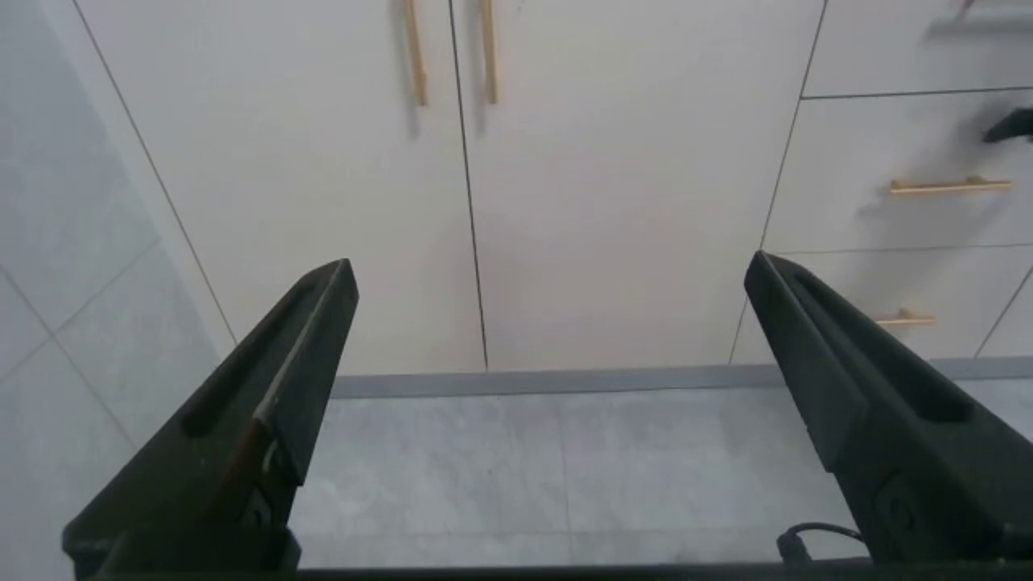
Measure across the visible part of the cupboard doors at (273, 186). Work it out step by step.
Real span ≈ 38.1 cm
Edges: (171, 197), (463, 166)
Apparent span = √((463 - 171)² + (197 - 166)²) = 294 px
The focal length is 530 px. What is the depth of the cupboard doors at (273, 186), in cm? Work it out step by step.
Distance from the camera = focal length · real span / apparent span = 530 · 38.1 / 294 = 68.7 cm
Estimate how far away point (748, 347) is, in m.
0.869
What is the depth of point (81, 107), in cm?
59.1
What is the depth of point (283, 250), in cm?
73.6
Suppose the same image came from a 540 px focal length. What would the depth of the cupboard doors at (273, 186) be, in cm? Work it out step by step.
Distance from the camera = focal length · real span / apparent span = 540 · 38.1 / 294 = 70.0 cm
